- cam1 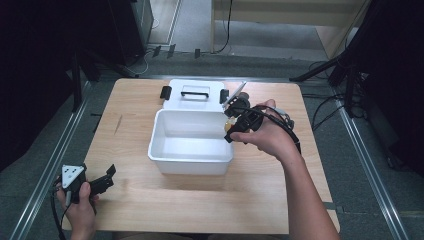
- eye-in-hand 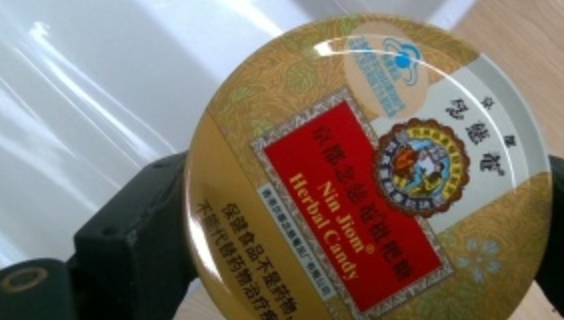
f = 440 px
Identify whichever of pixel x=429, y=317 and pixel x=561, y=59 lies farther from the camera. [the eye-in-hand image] pixel x=561, y=59
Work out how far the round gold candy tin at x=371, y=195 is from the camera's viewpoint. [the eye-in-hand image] 0.077 meters
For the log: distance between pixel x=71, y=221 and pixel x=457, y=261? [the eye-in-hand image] 0.232 meters
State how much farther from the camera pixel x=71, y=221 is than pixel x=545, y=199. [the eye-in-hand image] 0.178 meters
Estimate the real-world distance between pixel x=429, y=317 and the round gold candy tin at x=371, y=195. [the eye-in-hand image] 0.025 meters
